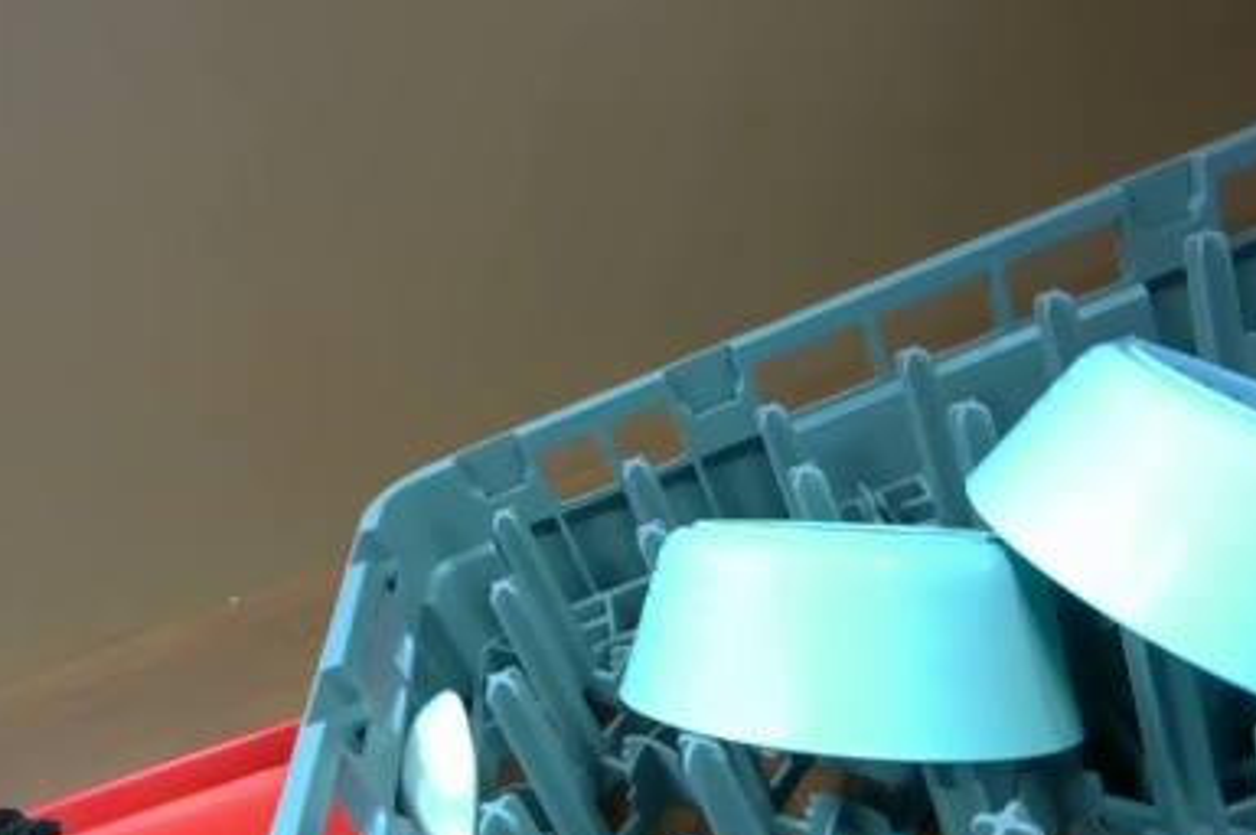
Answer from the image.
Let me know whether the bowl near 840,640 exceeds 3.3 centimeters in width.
yes

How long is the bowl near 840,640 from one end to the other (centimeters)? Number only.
10.1

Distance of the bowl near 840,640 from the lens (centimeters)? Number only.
24.0

